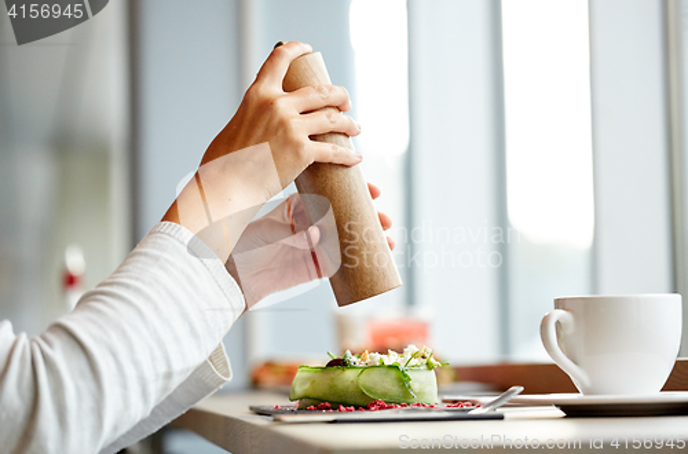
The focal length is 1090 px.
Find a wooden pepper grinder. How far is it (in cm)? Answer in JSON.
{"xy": [344, 205], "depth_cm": 89.1}
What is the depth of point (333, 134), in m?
0.90
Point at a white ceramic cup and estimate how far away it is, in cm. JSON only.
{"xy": [615, 341], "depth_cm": 86.2}
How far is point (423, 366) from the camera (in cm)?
90.4
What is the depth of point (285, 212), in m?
1.02
